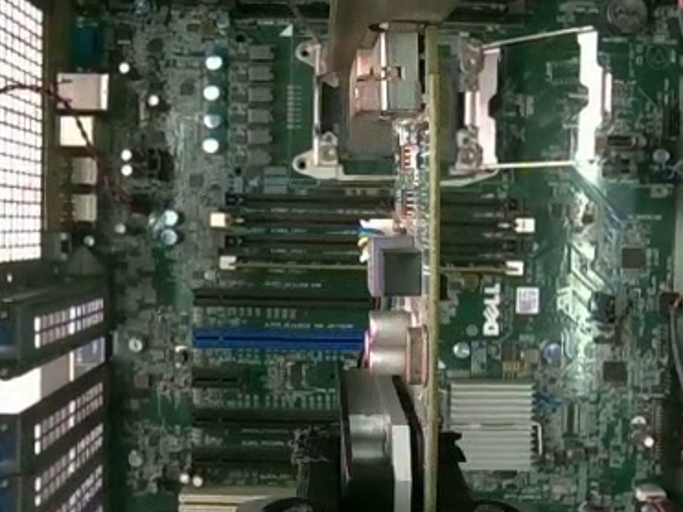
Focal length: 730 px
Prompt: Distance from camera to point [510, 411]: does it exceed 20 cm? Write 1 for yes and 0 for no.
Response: 1

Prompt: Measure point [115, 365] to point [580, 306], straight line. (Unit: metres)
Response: 0.238 m

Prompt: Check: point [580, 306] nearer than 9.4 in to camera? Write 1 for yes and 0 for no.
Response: 0

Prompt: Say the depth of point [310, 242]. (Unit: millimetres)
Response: 363 mm

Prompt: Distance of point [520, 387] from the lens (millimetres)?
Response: 365 mm

